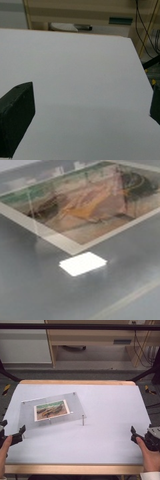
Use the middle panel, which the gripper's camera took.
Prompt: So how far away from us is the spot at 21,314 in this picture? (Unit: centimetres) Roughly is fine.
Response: 15 cm

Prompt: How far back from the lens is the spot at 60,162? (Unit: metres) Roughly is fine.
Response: 0.38 m

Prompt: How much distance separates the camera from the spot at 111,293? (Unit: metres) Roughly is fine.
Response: 0.17 m

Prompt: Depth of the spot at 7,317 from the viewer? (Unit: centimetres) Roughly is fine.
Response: 15 cm

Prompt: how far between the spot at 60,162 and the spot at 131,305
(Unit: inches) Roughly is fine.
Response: 8 in

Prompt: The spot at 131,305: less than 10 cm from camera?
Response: no

